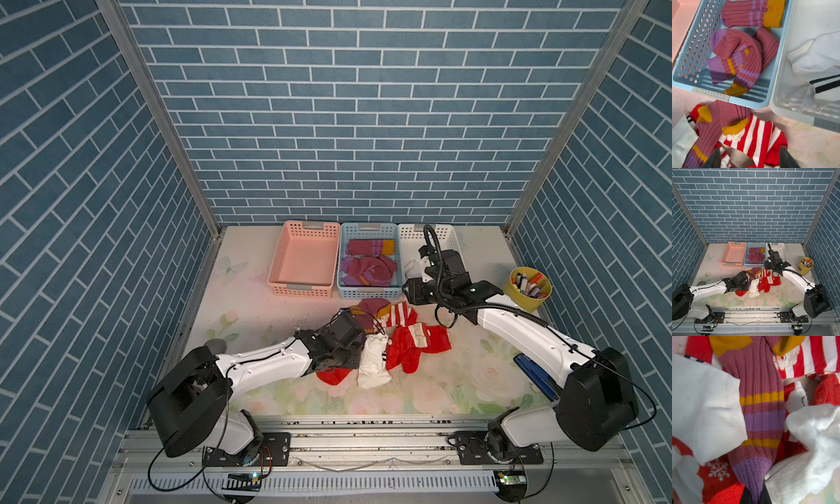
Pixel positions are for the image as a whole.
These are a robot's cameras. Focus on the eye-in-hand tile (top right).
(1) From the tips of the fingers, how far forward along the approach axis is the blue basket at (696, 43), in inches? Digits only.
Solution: 9.1
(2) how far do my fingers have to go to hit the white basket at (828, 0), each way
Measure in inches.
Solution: right by 7.8, up by 5.6 and forward by 10.8
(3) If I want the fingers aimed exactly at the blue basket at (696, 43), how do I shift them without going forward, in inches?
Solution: left by 5.0 and up by 2.1
